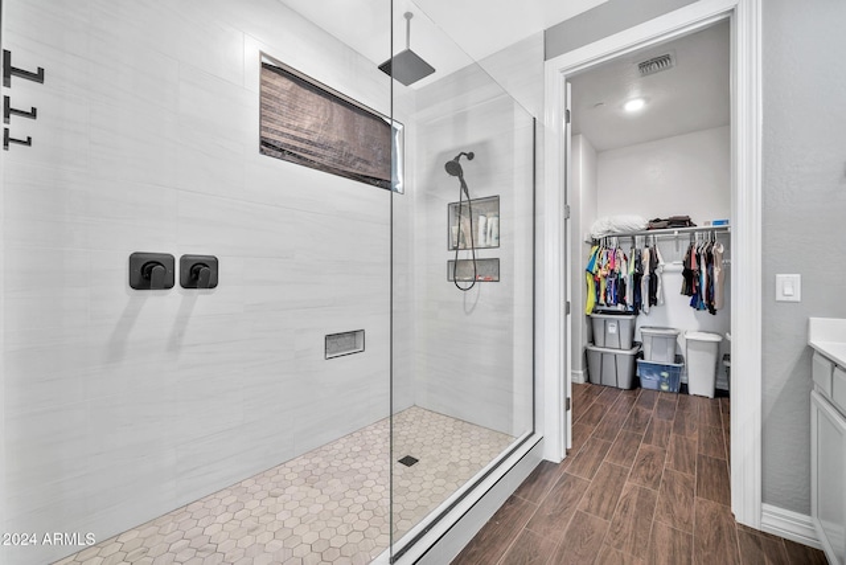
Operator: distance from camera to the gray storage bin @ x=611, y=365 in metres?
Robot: Its depth is about 4.50 m.
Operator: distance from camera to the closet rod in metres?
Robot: Its depth is about 4.61 m.
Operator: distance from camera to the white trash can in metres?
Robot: Its depth is about 4.15 m.
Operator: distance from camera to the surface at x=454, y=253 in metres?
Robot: Its depth is about 2.53 m.
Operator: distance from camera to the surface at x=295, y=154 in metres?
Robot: Its depth is about 2.95 m.
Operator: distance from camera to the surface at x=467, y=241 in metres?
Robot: Its depth is about 2.61 m.
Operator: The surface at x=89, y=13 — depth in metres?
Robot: Maybe 2.17 m.
